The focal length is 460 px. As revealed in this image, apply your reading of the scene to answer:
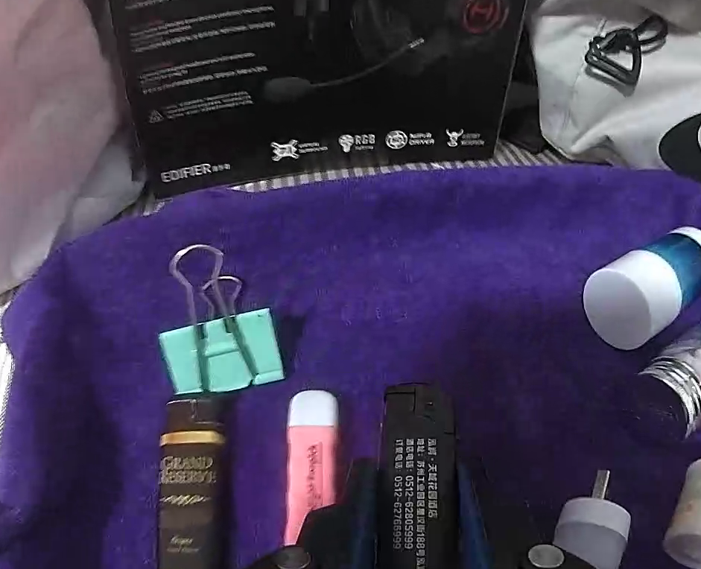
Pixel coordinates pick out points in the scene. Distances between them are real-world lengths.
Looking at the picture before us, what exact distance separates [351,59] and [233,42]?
0.06 metres

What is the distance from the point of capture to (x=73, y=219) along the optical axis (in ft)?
0.69

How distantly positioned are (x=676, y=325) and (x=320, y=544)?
0.19 m

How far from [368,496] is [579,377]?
0.11 meters

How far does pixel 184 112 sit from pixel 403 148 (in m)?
0.13

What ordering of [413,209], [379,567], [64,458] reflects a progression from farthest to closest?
[413,209] > [64,458] > [379,567]

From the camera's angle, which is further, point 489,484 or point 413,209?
point 413,209

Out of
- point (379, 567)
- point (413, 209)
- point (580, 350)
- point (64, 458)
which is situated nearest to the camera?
point (379, 567)

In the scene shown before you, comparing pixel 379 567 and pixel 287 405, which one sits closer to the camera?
pixel 379 567

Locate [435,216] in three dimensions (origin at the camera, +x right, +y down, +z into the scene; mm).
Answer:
(37, -31, 200)

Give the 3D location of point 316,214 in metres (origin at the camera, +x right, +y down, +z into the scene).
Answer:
(-0.015, -0.030, 0.191)

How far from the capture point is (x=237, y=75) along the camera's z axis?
211 mm

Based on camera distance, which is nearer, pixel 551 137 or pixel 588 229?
pixel 588 229

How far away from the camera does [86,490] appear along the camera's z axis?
0.13 m

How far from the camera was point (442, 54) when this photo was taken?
220mm

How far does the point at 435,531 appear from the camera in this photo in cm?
9.9

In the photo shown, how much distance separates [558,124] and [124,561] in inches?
12.43

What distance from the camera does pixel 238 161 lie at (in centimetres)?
24.8

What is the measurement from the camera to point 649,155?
21.8 centimetres

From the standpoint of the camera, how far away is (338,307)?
0.609 feet

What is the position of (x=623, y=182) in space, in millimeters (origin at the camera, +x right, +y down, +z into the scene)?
(140, -59, 206)

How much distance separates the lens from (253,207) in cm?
18.7

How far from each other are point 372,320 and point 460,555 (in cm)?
10.2
